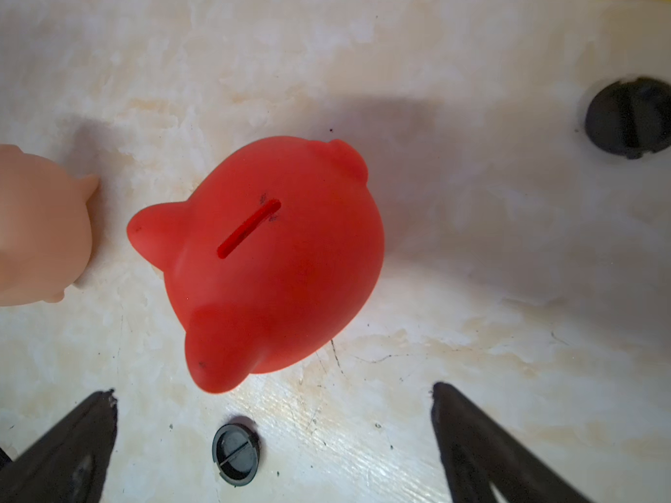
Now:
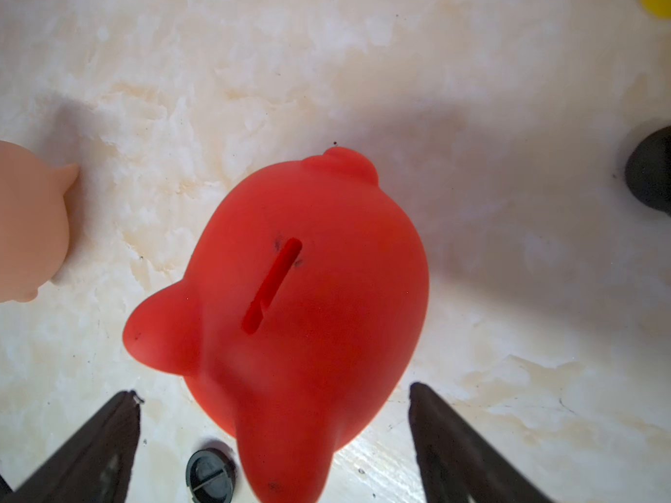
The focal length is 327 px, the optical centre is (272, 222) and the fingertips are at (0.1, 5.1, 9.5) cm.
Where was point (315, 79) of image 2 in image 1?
[309, 77]
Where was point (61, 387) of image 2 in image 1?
[87, 385]
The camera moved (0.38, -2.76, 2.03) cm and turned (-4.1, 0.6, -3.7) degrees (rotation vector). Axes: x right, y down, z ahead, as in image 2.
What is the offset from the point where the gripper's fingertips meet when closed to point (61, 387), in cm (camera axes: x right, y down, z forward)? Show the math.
In image 1: (87, 385)
Lens distortion: small
Corrected for the turn = (87, 385) rotated by (4.1, -0.6, 3.7) degrees = (79, 346)
Shift in y = 346 − 387 = -41 px
Pixels from centre = 346 − 222 = 124 px
Depth = (focal length × move down − pixels from centre × move ahead) / shift = (327 × (-2.76) − 124 × 2.03) / (-41) = (-902.52 − 251.72) / (-41) = -1154.24 / (-41) = 28.2 cm
Right of the camera ≈ -18.2 cm
Down from the camera ≈ 13.4 cm
Offset = (right, down, depth) − fingertips = (-18.2, 13.4, 28.2) − (0.1, 5.1, 9.5) = (-18.3, 8.3, 18.7) cm
Between the fingers? no
